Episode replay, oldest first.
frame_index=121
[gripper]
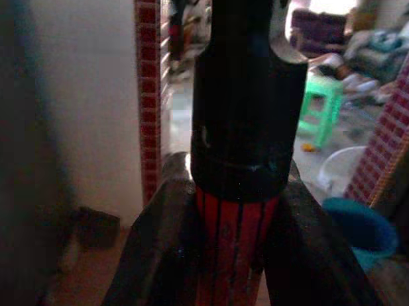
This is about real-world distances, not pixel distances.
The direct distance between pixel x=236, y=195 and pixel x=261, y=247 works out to 2.0 centimeters.
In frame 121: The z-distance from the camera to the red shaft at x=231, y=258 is 7.1 centimeters.
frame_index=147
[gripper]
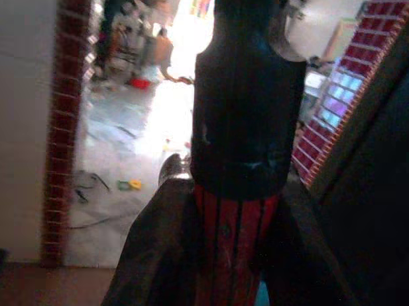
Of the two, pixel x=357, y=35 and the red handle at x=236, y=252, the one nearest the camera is the red handle at x=236, y=252.
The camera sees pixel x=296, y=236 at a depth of 5.9 centimeters.
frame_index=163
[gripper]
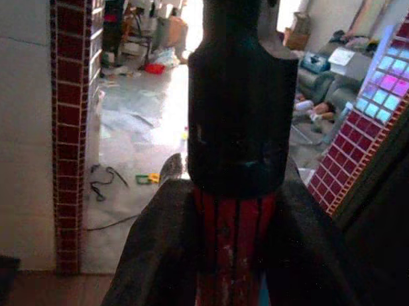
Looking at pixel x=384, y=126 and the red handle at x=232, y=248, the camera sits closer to the red handle at x=232, y=248.
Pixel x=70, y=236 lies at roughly 80.0 centimeters from the camera.
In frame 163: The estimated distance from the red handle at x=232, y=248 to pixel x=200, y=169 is 2.2 centimeters.
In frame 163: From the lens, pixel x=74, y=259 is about 86.3 centimeters away.
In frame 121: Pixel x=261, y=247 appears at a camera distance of 7.0 centimeters.
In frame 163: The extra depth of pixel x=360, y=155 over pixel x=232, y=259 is 82.1 centimeters.
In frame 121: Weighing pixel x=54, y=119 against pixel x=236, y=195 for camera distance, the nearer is pixel x=236, y=195.
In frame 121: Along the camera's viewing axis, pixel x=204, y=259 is 7.5 centimeters out.
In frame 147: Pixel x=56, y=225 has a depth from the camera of 89.3 centimeters.
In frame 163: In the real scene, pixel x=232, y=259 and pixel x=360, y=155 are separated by 96.8 centimeters, point to point.
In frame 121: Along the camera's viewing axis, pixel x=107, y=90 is 77.3 centimeters out.
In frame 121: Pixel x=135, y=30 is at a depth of 67.1 centimeters.
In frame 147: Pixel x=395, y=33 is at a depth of 91.0 centimeters.
